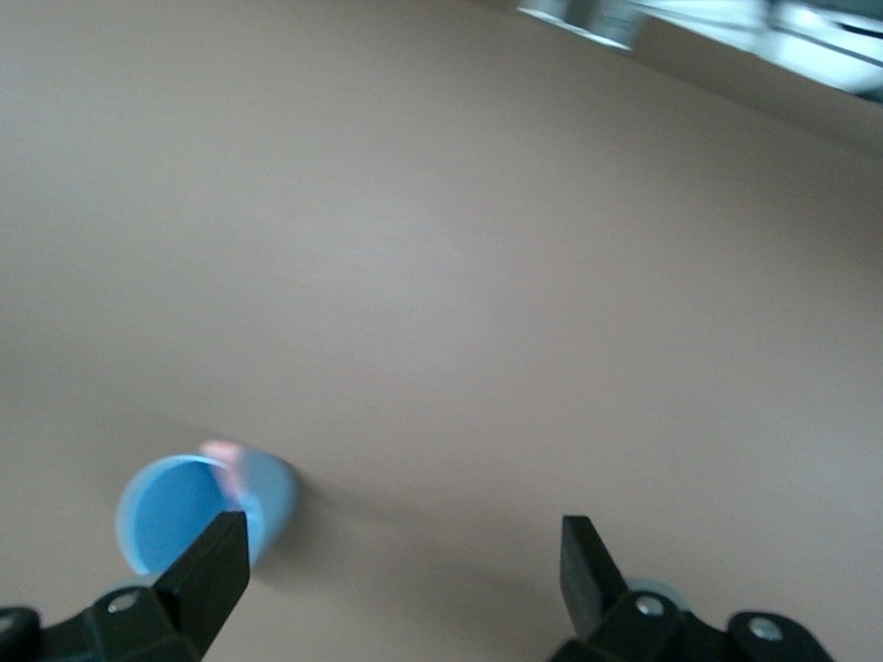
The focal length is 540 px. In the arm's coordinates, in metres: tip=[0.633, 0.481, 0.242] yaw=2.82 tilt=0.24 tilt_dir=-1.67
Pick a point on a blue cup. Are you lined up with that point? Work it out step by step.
Blue cup: at (173, 497)
Spot straight below the gripper: (445, 448)
Offset right in the picture: about -0.177 m
Offset up in the picture: about -0.025 m
Picture right, in the arm's axes = (cos(yaw), sin(yaw)) = (cos(2.82), sin(2.82)) = (-0.949, 0.316)
Picture up, in the arm's axes = (-sin(yaw), cos(yaw)) = (-0.316, -0.949)
Move = offset right * picture right + offset up * picture up = -0.177 * (-0.949, 0.316) + (-0.025) * (-0.316, -0.949) = (0.176, -0.032) m
New position = tip + move = (0.633, 0.481) + (0.176, -0.032) = (0.809, 0.449) m
Distance to move = sqrt(0.176^2 + (-0.032)^2) = 0.179 m
Lined up (within 0.02 m)? 0.179 >= 0.02, so no
